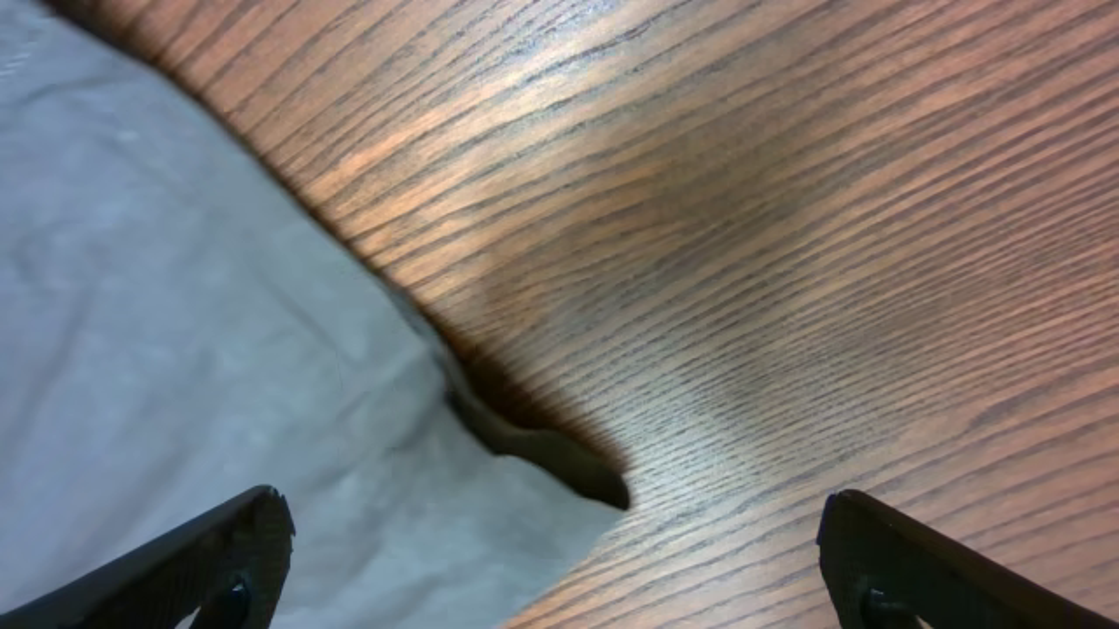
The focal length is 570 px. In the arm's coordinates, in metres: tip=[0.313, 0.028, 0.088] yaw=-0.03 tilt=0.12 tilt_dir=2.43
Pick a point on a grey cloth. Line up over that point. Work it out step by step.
Grey cloth: pixel (222, 366)
Spot straight below the gripper: (584, 316)
Error right in the picture: about -0.134 m
Error up in the picture: about -0.026 m
Picture right, in the arm's axes = (cos(yaw), sin(yaw)) = (cos(-0.03), sin(-0.03)) = (1.000, -0.030)
Picture up, in the arm's axes = (-sin(yaw), cos(yaw)) = (0.030, 1.000)
Move = error right * picture right + error up * picture up = -0.134 * (1.000, -0.030) + (-0.026) * (0.030, 1.000) = (-0.135, -0.022) m
Target = tip + move = (0.313, 0.028) + (-0.135, -0.022) = (0.178, 0.006) m
Distance to move = sqrt((-0.135)^2 + (-0.022)^2) = 0.137 m
Lined up before moving (within 0.02 m)? 0.137 >= 0.02, so no
